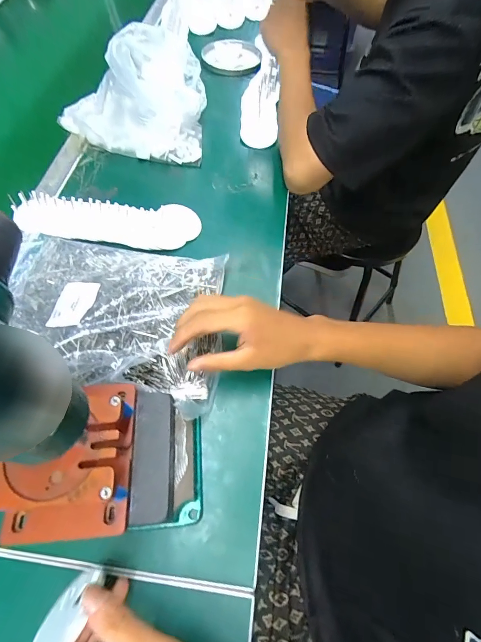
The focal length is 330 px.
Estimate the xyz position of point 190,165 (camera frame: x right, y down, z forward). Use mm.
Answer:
(-83, -257, 548)

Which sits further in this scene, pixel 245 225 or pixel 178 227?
pixel 245 225

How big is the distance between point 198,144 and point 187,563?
0.569 metres

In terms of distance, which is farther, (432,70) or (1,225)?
(432,70)

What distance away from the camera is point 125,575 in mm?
277

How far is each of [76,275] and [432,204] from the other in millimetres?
715

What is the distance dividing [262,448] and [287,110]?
1.733 feet

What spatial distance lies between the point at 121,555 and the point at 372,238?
776mm

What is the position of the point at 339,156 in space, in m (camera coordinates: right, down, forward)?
(0.137, -0.227, 0.458)

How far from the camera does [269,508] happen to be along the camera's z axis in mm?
504

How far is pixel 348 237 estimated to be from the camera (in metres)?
0.794

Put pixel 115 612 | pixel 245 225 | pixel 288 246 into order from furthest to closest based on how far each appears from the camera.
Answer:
pixel 288 246
pixel 245 225
pixel 115 612

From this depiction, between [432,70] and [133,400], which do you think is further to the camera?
[432,70]

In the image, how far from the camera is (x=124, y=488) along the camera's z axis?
247 mm

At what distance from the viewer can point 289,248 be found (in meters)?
0.773

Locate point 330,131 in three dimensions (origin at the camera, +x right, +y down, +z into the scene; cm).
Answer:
(12.0, -25.4, 44.3)

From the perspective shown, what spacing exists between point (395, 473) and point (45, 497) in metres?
0.291

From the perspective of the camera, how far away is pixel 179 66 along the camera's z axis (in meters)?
0.595

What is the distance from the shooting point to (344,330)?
0.347 metres

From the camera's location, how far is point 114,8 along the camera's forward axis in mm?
1319

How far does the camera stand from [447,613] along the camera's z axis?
19.8 centimetres

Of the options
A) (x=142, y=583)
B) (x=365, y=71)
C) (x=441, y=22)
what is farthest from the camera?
(x=365, y=71)

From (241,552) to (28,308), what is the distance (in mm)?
331
